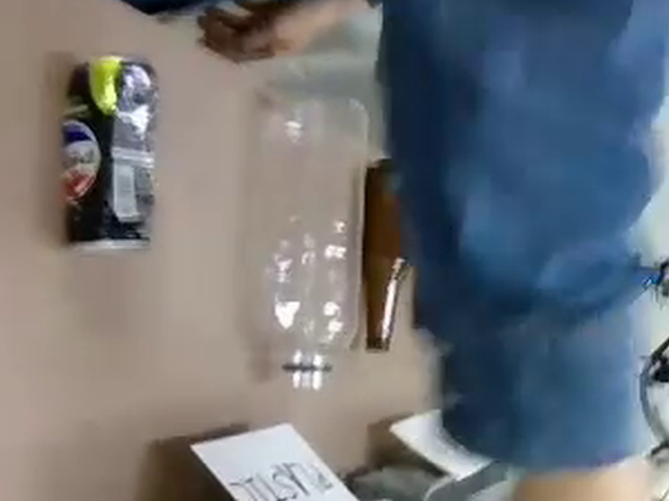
Q: camera to the spot at (115, 345) distance pls
A: 520 millimetres.
Q: Tell me the depth offset from the spot at (70, 117) to the spot at (258, 191).
A: 200 millimetres.
Q: What's the difference between how far the spot at (338, 133) is and how far the spot at (115, 354) is from the camera?
A: 289 millimetres.
